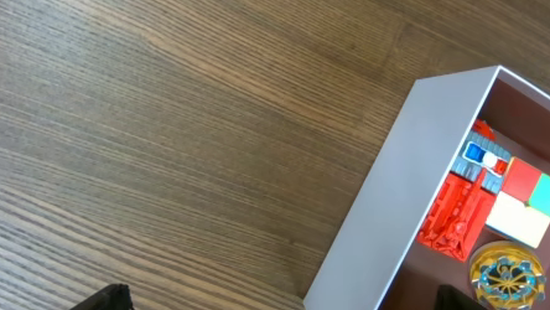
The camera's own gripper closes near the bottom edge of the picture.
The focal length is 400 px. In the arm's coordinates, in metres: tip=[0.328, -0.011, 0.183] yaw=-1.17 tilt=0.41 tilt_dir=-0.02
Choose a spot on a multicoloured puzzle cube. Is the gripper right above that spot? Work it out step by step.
Multicoloured puzzle cube: at (529, 197)
Where the gripper would land: (236, 185)
Gap right in the image: about 0.193 m
Gap up in the image: about -0.004 m
Image right, in the arm's axes = (cos(yaw), sin(yaw)) = (cos(-1.17), sin(-1.17)) = (0.390, -0.921)
Image up, in the arm's axes = (-sin(yaw), cos(yaw)) = (0.921, 0.390)
Move = gap right * image right + gap up * image up = 0.193 * (0.390, -0.921) + (-0.004) * (0.921, 0.390) = (0.072, -0.179) m
Target = tip + move = (0.328, -0.011) + (0.072, -0.179) = (0.400, -0.190) m
Length of the move = sqrt(0.072^2 + (-0.179)^2) = 0.193 m
Lined up (within 0.02 m)? 0.193 >= 0.02, so no
